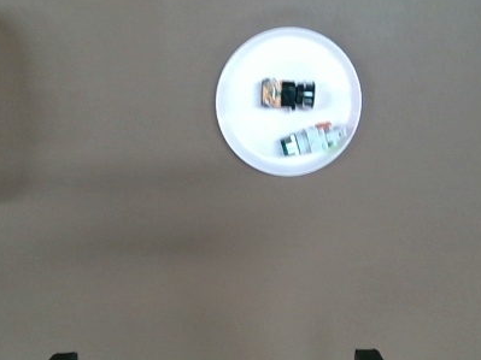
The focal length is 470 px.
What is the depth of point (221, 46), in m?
0.595
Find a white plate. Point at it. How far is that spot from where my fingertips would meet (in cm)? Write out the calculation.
Where the fingertips would meet: at (216, 359), depth ≈ 16.4 cm
White plate: at (297, 54), depth ≈ 59.0 cm
Ahead = object depth - fingertip depth = 59.0 - 16.4 = 42.6 cm
Right of the fingertips ≈ 7.4 cm
Down from the fingertips ≈ -23.1 cm
Total distance = sqrt(ahead^2 + right^2 + down^2) = sqrt(42.6^2 + 7.4^2 + (-23.1)^2) = 49.0 cm
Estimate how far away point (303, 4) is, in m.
0.581
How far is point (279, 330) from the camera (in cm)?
68.3
